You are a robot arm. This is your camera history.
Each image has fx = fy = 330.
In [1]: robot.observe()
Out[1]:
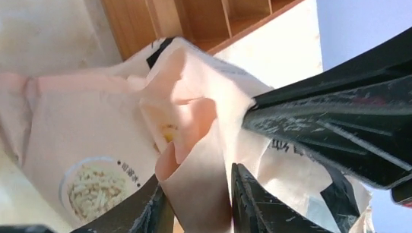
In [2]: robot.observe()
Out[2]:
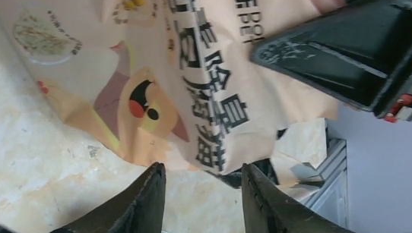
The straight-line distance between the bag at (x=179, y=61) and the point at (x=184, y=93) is two centimetres.
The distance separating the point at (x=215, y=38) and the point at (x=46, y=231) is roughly twenty-three centimetres.
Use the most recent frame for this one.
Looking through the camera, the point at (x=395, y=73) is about eighteen centimetres away.
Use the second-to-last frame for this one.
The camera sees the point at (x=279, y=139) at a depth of seventeen centimetres.
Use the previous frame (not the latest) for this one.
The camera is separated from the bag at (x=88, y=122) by nineteen centimetres.
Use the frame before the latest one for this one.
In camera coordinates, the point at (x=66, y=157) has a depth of nineteen centimetres.
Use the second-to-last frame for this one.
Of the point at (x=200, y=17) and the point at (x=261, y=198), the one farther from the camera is the point at (x=200, y=17).
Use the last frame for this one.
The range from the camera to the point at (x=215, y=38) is nineteen centimetres.
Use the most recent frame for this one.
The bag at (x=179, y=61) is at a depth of nineteen centimetres.
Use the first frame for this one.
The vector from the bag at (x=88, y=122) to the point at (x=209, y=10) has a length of seventeen centimetres.
